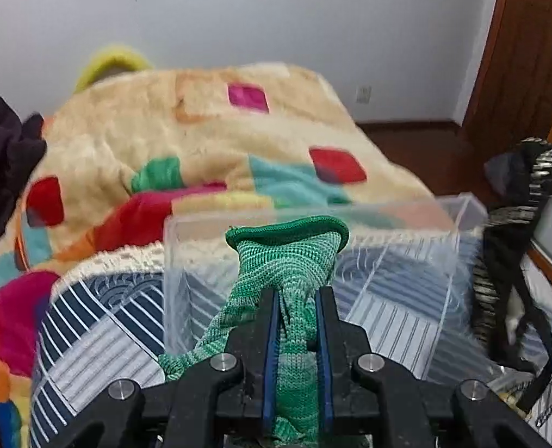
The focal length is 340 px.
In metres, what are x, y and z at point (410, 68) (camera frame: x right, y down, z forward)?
(0.775, -0.909, 1.686)

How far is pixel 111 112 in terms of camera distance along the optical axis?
0.577 metres

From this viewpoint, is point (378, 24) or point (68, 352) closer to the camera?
point (68, 352)

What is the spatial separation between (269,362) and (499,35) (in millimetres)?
2287

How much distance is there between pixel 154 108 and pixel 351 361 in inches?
24.88

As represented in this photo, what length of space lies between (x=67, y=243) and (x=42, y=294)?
0.125 m

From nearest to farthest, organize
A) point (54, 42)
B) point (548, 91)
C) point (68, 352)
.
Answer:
point (68, 352)
point (54, 42)
point (548, 91)

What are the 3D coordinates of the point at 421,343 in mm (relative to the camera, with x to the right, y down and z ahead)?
(110, 93, 228)

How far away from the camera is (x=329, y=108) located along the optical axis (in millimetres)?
733

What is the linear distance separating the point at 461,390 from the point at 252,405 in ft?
0.162

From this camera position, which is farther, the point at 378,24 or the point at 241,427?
the point at 378,24

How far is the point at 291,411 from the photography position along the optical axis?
9.4 centimetres

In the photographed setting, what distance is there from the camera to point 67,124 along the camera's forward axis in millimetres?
562

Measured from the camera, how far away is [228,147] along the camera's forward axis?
1.737 feet

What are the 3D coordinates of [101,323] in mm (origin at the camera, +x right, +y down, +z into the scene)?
(-132, 75, 220)

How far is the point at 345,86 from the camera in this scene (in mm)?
1640

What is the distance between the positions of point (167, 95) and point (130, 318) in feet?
1.710

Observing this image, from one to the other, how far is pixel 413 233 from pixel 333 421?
24.3 centimetres

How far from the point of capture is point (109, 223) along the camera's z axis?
1.372ft

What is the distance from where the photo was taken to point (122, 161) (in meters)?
0.532

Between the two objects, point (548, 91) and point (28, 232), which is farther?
point (548, 91)

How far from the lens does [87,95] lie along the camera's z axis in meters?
0.611

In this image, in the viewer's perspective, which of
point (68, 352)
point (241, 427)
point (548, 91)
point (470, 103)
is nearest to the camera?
point (241, 427)
